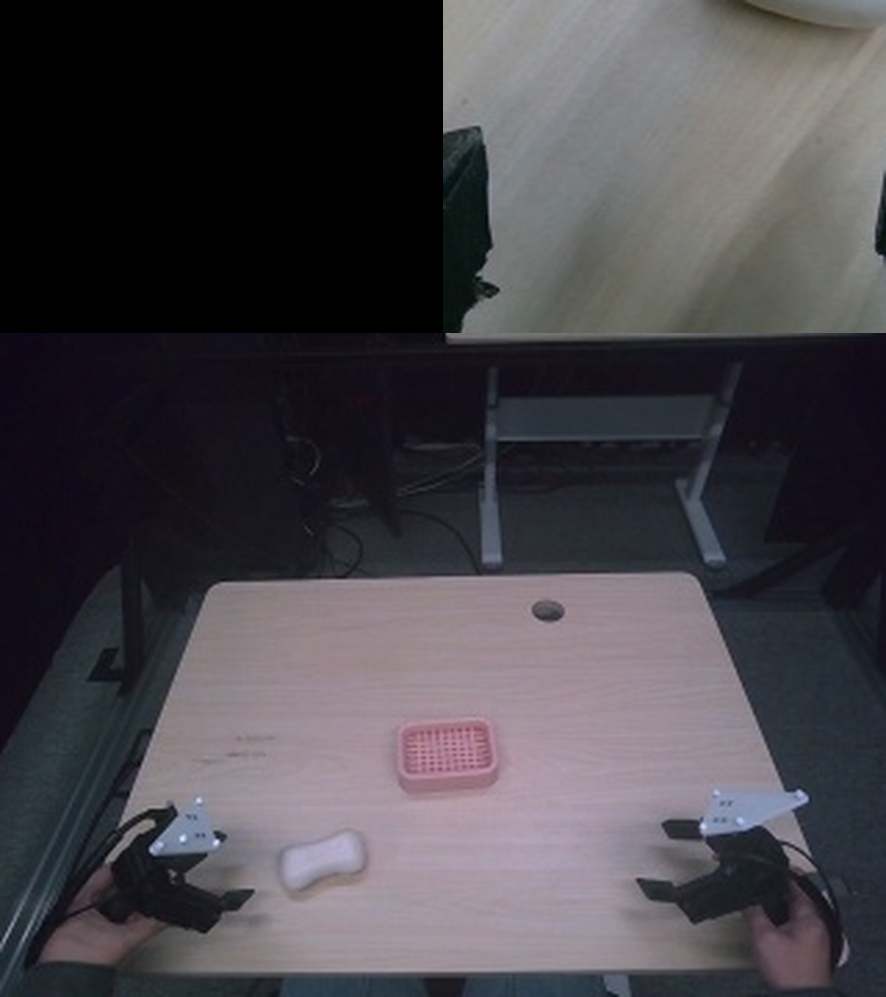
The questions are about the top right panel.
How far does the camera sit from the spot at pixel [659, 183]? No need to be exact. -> around 134 mm
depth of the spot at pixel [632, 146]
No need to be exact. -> around 135 mm
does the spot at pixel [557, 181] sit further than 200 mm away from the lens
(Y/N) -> N
